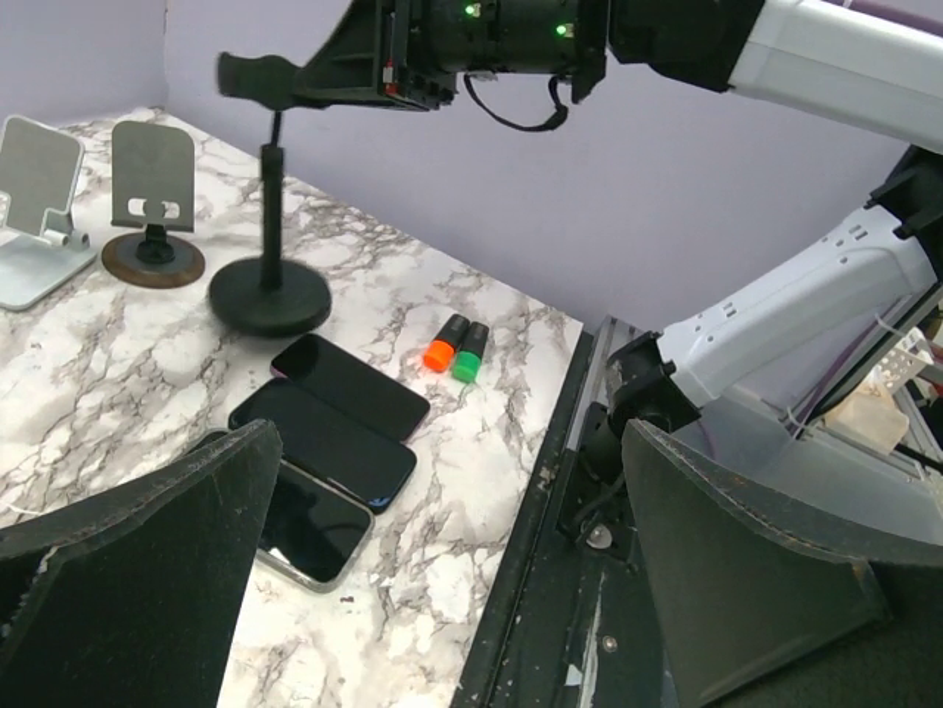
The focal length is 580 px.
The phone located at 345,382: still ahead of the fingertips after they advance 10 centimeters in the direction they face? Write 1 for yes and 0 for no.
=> 1
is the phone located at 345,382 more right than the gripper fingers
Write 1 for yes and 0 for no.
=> 0
